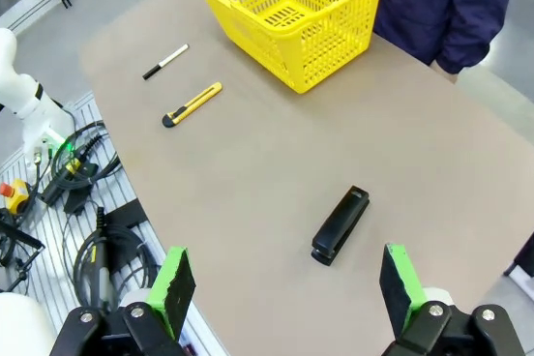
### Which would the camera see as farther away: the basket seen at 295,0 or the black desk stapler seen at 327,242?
basket

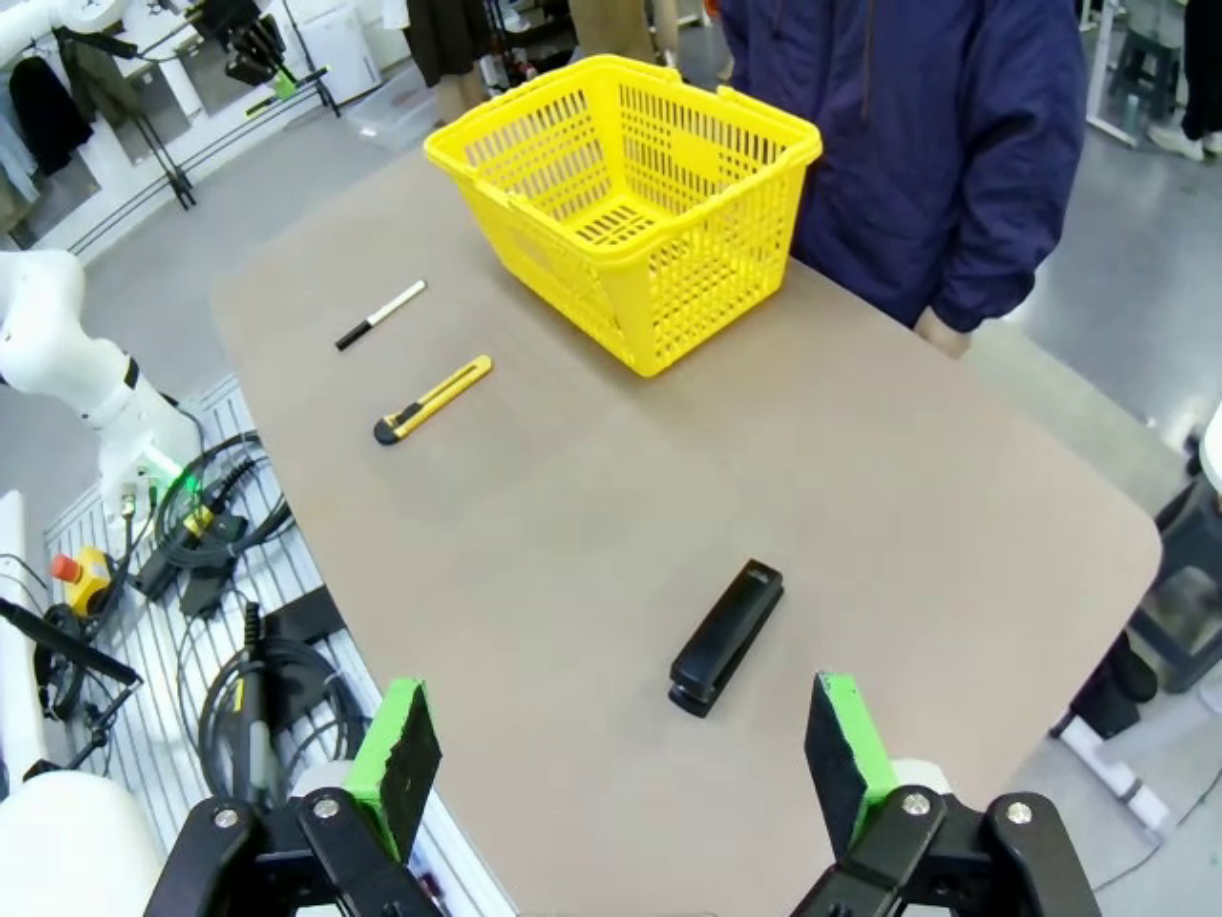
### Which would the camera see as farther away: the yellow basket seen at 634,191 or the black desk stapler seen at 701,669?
yellow basket

